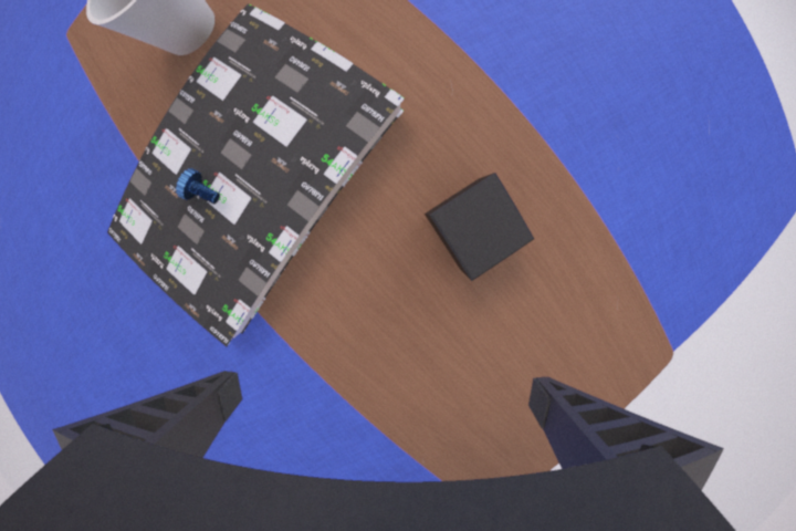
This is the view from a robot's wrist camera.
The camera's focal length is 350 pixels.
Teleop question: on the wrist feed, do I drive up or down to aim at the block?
up

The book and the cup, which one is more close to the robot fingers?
book

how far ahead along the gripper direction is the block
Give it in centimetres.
8.4

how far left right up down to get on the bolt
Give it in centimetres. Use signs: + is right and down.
-11.8, -7.4

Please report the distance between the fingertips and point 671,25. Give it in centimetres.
37.3

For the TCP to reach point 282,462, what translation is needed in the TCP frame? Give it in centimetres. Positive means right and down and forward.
-9.7, 15.3, 12.1

